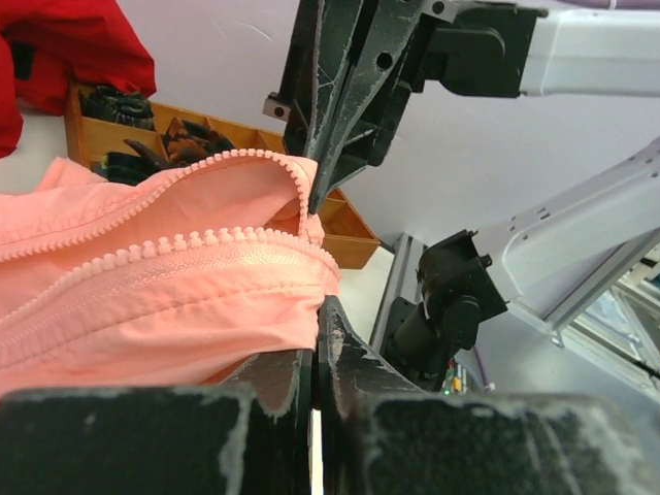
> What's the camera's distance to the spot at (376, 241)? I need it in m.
Looks like 0.581 m.
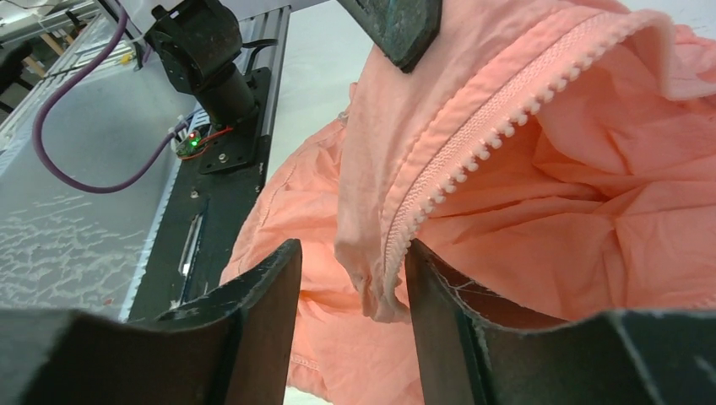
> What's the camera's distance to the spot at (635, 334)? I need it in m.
Looks like 0.033 m.
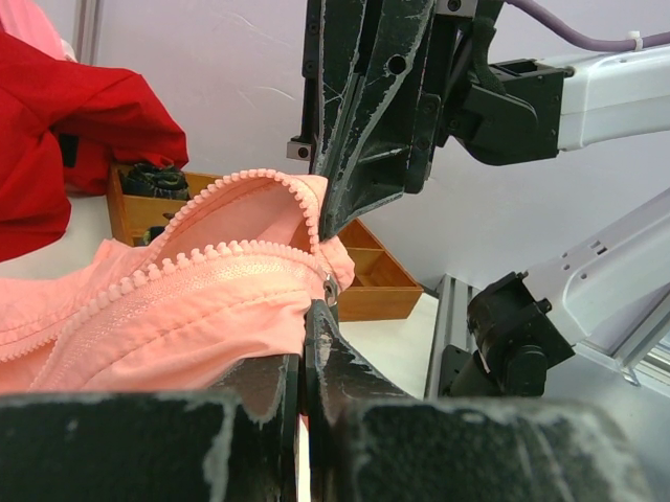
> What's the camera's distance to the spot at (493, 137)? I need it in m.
Looks like 0.293 m.
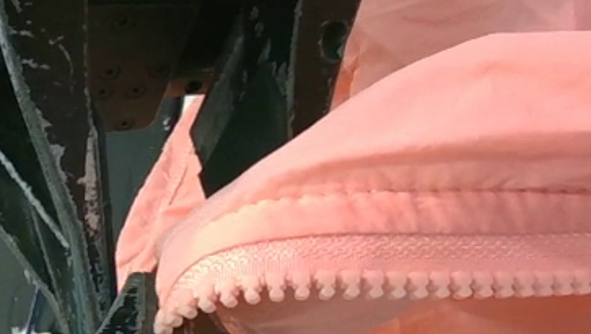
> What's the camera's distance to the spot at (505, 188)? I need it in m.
Looks like 0.119 m.
